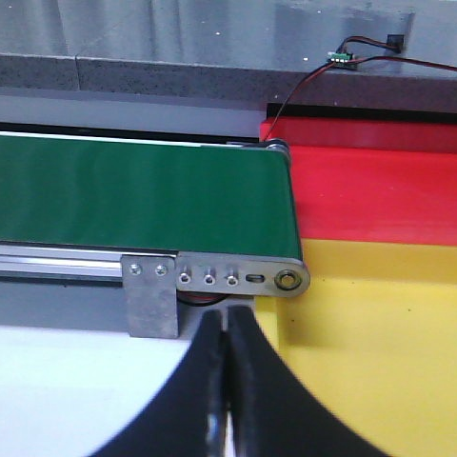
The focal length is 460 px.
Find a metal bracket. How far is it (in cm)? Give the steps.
Location: (148, 275)
Endpoints: (125, 297), (175, 296)
Size in the image = sqrt((175 - 125)^2 + (297 - 296)^2) = 50 px
Real size ≈ 3.3 cm
Depth = focal length * real size / size in the image = 460 * 3.3 / 50 = 30.4 cm
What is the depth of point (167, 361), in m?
0.306
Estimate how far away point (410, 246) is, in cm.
35.3
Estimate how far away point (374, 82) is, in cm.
50.8
